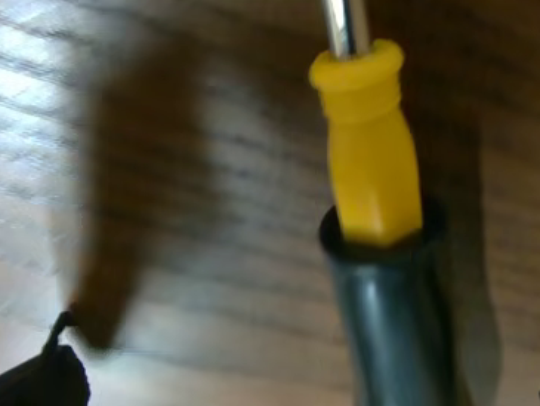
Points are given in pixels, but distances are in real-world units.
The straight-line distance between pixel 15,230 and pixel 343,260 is 0.056 m.
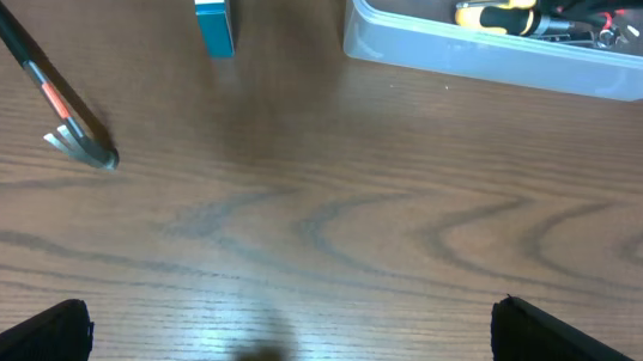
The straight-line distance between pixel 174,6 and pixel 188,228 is 0.198 m.
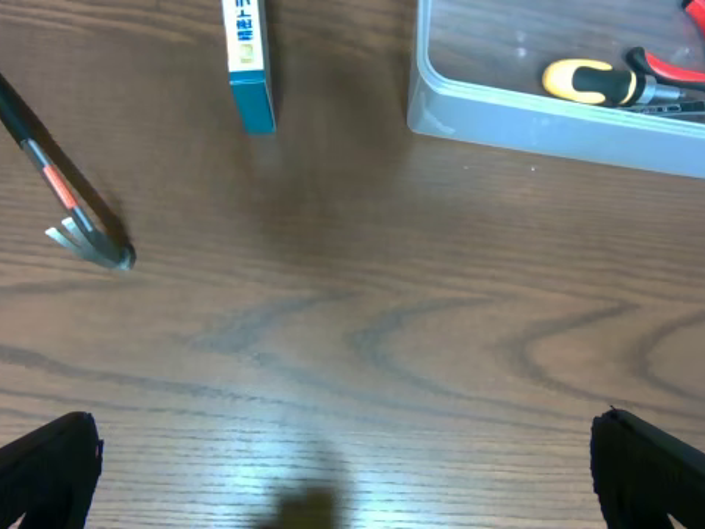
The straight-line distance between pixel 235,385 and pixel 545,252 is 0.248 m.
